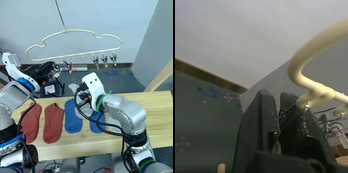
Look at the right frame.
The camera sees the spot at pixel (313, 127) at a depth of 2.6 inches.
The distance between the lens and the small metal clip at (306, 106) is 3.0 inches.
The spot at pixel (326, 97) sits 3.0 inches from the camera.
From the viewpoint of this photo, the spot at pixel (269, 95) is 3.2 inches away.
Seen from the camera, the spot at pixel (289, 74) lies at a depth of 2.8 inches.
